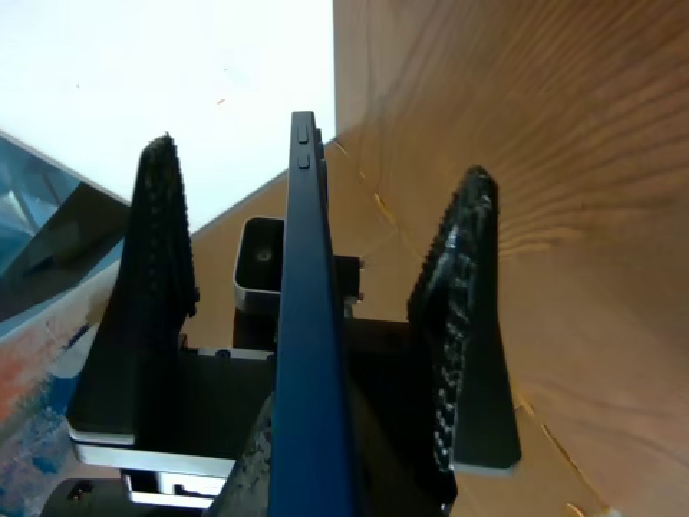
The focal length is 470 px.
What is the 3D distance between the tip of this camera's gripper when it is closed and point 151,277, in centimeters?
5.4

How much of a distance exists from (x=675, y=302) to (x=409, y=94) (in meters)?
0.301

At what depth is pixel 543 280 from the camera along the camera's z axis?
1.615 ft

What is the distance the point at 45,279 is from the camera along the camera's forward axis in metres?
0.754

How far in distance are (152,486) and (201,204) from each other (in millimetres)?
709

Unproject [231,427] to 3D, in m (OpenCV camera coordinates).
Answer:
(-0.032, 0.048, 0.131)

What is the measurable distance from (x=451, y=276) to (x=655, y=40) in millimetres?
178

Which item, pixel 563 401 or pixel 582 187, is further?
pixel 563 401

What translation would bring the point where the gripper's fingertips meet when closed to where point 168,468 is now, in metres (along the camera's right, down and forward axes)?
(-0.039, 0.023, 0.028)

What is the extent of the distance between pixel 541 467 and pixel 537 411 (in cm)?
12.0

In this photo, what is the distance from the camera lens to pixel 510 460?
122 mm

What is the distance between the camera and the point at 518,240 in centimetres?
48.6

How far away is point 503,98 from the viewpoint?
35.9 cm

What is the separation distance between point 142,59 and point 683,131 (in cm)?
41.2

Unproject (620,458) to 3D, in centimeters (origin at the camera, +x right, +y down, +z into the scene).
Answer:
(34.2, 24.9, 61.0)

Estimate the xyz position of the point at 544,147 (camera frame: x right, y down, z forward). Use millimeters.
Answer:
(145, -81, 353)

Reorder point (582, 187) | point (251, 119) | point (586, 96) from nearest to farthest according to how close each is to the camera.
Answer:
point (586, 96) < point (582, 187) < point (251, 119)

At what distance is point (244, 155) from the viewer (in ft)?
2.379

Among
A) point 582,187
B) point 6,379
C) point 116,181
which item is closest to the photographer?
point 582,187

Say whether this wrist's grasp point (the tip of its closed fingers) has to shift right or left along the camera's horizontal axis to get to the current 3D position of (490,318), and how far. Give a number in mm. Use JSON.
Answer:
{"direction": "right", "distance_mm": 44}

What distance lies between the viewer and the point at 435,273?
0.146m

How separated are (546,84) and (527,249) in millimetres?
203

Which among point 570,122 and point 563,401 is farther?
point 563,401

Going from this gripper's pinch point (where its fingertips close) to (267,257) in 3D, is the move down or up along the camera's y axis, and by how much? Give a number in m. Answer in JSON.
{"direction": "up", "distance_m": 0.035}

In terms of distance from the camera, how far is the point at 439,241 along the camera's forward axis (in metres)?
0.142

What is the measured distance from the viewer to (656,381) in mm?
418

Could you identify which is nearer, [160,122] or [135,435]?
[135,435]
